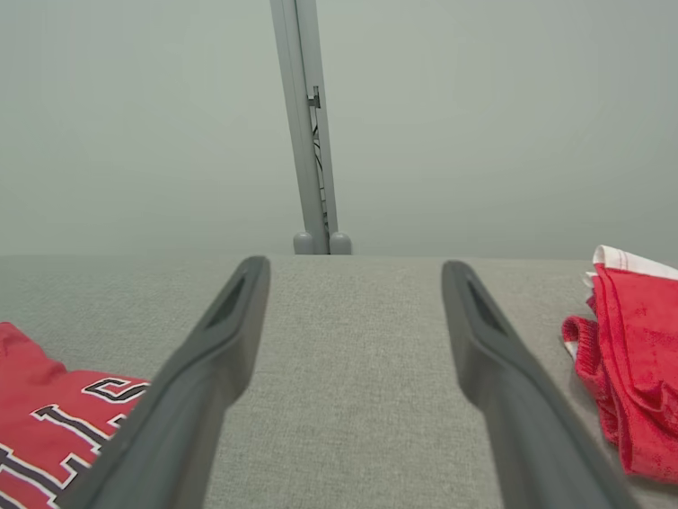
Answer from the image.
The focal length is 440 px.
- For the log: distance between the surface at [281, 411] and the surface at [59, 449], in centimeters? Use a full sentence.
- The distance from the surface at [281, 411] to the surface at [59, 449] is 13 centimeters.
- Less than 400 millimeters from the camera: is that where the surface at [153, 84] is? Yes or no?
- no
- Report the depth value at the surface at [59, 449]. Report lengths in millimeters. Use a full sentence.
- Looking through the camera, the surface at [59, 449] is about 249 millimeters away.
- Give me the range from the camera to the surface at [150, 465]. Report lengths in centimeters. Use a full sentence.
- In this image, the depth of the surface at [150, 465] is roughly 6 centimeters.
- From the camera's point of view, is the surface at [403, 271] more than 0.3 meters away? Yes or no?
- yes
